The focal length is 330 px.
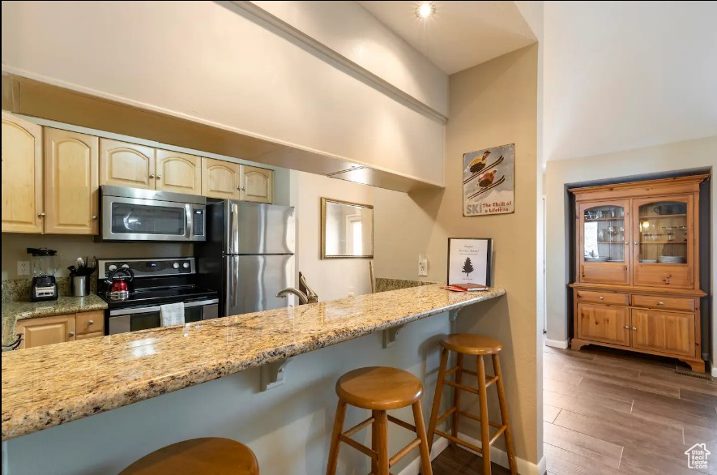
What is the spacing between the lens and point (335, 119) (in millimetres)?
1162

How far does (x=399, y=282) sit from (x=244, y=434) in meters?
1.43

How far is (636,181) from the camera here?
3629 millimetres

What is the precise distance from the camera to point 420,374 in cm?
186

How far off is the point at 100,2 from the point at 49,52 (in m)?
0.11

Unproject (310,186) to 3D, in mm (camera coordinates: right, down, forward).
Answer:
(-551, -584, 3766)

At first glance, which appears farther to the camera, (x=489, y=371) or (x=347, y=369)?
(x=489, y=371)

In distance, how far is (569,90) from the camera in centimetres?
205

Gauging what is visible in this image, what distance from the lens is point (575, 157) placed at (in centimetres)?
383

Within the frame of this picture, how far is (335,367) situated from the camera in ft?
4.61

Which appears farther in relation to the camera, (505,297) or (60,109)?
(505,297)

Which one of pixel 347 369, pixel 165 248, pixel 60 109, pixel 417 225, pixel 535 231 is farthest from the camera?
pixel 165 248

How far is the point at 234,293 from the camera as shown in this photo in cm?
280

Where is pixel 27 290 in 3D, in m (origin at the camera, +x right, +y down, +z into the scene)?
(-1.40, 0.22, 1.38)

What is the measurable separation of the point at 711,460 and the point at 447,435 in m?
1.60

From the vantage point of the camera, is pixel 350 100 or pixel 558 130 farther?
pixel 558 130

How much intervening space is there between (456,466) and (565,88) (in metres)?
2.35

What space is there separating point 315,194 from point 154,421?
3108 mm

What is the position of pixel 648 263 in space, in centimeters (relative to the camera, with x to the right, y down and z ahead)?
(309, 28, 348)

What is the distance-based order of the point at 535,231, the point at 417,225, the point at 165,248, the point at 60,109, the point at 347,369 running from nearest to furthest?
1. the point at 60,109
2. the point at 347,369
3. the point at 535,231
4. the point at 417,225
5. the point at 165,248

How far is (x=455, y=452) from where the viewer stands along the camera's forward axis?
6.38 feet

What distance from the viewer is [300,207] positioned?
3.70 metres

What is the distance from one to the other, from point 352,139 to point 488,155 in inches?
38.4
